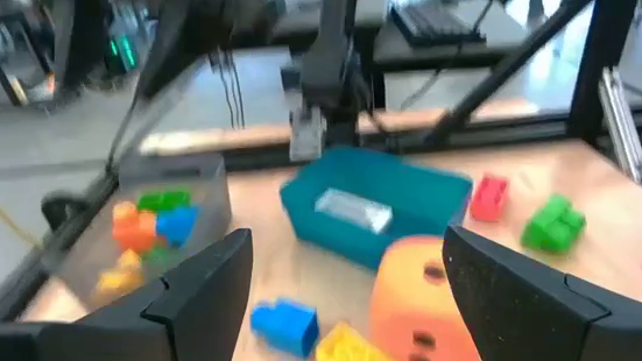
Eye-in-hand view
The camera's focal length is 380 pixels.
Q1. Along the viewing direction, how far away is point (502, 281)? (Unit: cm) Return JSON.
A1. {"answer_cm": 7.9}

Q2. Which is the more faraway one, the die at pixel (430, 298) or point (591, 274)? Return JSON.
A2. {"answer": "point (591, 274)"}

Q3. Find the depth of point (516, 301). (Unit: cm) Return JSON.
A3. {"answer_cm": 7.5}

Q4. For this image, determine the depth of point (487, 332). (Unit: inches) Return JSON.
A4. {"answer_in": 3.4}

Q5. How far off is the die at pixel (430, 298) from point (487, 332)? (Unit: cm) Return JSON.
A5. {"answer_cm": 18.7}

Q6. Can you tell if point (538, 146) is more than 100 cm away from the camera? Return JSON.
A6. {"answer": false}

